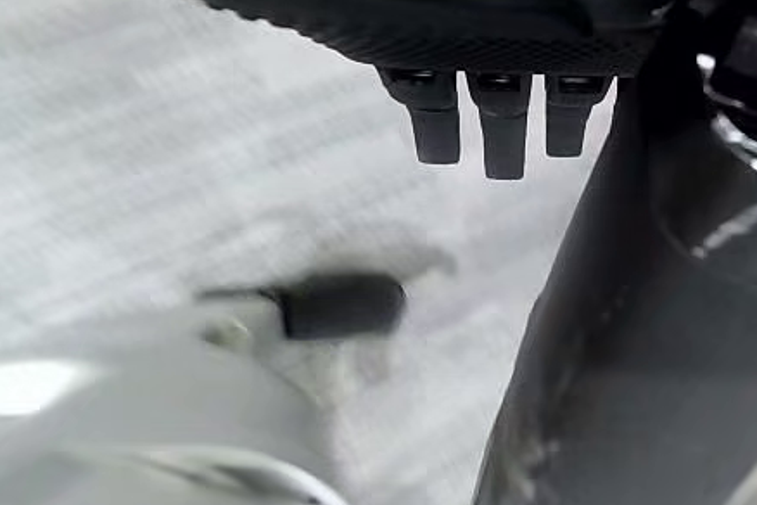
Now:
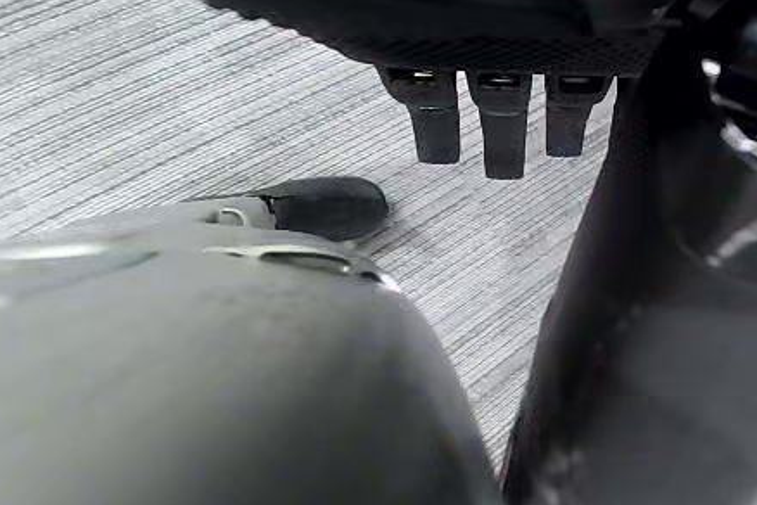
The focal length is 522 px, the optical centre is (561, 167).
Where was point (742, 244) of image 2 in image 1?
moved
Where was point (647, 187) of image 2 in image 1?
on the gripper
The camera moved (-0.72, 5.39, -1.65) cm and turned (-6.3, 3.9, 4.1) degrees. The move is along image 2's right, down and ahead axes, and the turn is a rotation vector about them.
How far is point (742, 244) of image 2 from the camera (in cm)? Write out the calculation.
Match in image 1: it moved, so can't triangulate
Estimated depth ~ 7.0 cm
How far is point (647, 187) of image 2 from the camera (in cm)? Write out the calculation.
Match in image 1: it moves with the camera, so can't triangulate
Estimated depth ~ 7.6 cm
